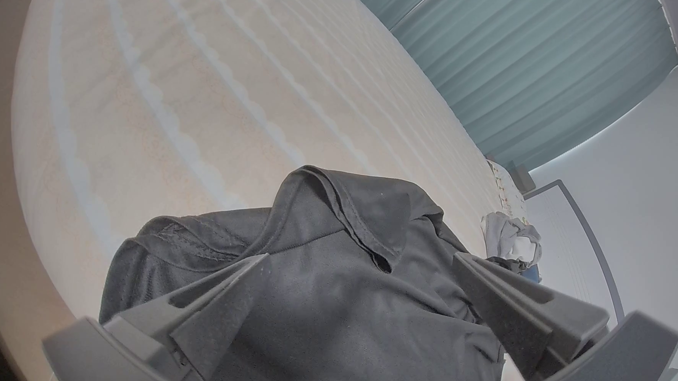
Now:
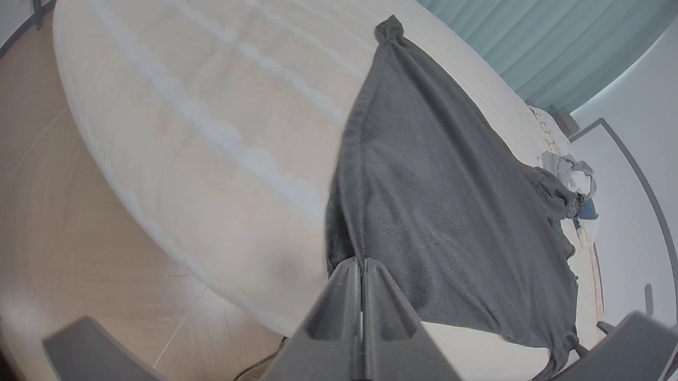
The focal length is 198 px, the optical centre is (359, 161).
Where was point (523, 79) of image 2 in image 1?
[488, 133]
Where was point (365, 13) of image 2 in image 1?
[318, 43]
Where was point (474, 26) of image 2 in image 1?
[450, 76]
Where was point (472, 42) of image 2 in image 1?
[445, 91]
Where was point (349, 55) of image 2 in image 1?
[258, 91]
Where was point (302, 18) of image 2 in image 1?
[228, 40]
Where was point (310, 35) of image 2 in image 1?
[222, 62]
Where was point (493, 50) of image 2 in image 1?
[464, 102]
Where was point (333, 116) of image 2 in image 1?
[192, 169]
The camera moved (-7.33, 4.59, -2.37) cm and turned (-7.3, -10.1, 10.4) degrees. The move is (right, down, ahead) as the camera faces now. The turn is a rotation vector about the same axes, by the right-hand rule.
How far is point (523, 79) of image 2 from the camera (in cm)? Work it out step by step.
Same point in image 1: (488, 133)
Lens distortion: too large to triangulate
Estimated depth ≈ 125.0 cm
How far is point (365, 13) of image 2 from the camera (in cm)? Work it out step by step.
Same point in image 1: (318, 43)
Lens distortion: too large to triangulate
Estimated depth ≈ 33.5 cm
